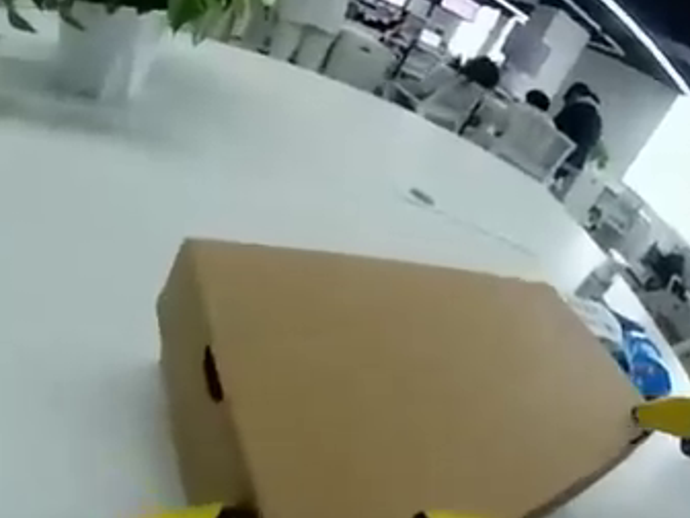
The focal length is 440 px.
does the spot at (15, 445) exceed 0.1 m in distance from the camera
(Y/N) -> Y
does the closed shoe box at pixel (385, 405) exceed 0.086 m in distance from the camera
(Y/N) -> Y
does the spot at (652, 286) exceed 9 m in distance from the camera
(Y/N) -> N
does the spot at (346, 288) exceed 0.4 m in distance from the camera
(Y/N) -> N
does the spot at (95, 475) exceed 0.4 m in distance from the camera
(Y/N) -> N
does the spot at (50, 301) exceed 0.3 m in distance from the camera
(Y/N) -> N
